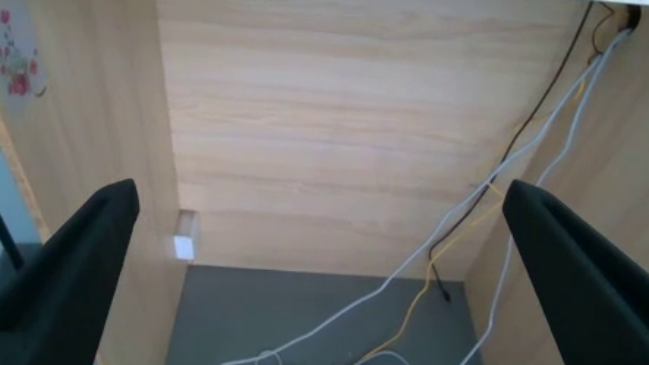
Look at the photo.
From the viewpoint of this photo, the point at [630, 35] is 83.2 centimeters away.
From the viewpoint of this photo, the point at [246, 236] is 118.6 centimeters away.
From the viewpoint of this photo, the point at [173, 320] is 112.3 centimeters away.
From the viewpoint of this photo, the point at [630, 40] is 83.1 centimeters away.
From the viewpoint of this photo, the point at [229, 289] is 122.0 centimeters away.
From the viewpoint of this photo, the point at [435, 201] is 113.4 centimeters away.
